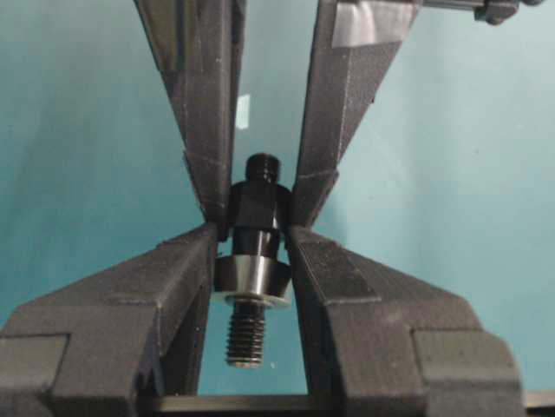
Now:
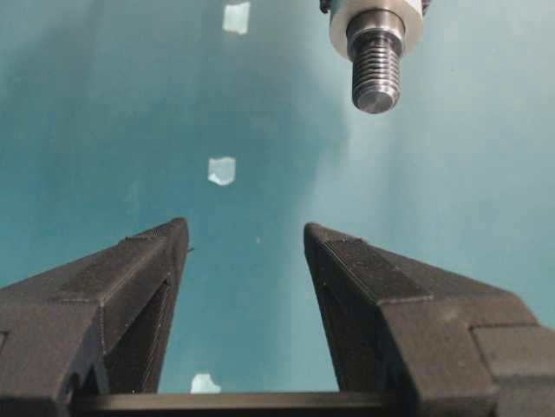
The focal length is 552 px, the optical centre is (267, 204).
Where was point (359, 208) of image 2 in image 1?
hidden
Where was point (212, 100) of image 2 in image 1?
hidden
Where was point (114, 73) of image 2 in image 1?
[100, 184]
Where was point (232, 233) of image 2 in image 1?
hidden
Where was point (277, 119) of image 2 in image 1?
hidden
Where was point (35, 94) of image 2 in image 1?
[13, 214]
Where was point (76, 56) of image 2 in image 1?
[58, 169]
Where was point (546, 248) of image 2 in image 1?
out of view
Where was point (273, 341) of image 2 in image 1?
out of view
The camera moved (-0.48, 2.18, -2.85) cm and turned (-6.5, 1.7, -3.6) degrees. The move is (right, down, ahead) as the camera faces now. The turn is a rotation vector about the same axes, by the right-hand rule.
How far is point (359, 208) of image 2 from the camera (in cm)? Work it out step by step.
Match in image 1: hidden, so can't triangulate
Depth ~ 25.1 cm
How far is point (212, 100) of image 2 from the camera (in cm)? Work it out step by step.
Match in image 1: hidden, so can't triangulate
Depth ~ 25.8 cm
